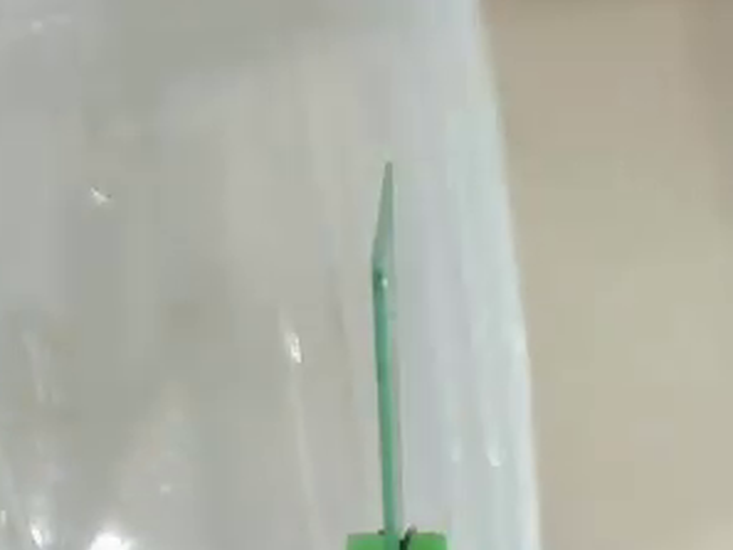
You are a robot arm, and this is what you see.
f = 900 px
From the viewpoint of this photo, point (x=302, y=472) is 34.1cm away.
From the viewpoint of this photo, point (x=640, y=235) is 36.8cm away.
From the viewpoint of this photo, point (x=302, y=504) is 34.4cm away.
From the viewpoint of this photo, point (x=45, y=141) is 29.0cm away.
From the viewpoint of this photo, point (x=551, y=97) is 34.4cm away.
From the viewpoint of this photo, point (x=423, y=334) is 34.3cm away.
